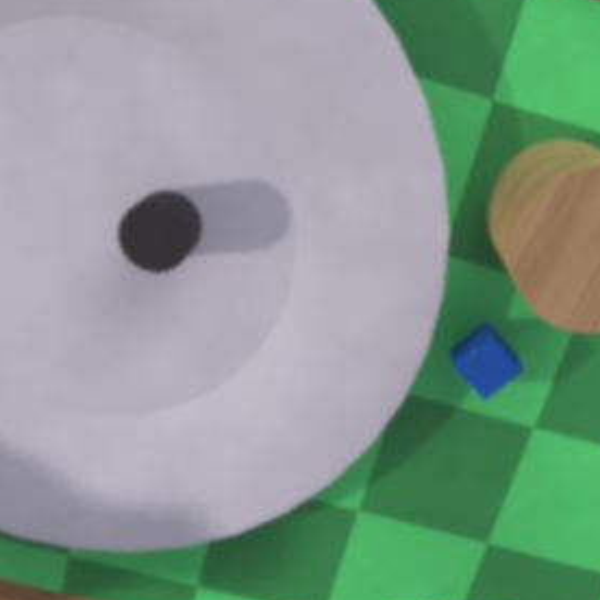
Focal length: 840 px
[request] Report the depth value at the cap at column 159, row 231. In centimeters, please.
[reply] about 26.9cm
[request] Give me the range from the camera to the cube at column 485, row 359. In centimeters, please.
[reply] about 28.0cm
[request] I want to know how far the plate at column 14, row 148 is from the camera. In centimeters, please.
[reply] about 28.6cm
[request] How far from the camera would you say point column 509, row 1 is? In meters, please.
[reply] about 0.262m
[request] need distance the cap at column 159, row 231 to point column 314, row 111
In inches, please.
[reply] about 2.4in
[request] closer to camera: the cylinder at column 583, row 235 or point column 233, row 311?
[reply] the cylinder at column 583, row 235
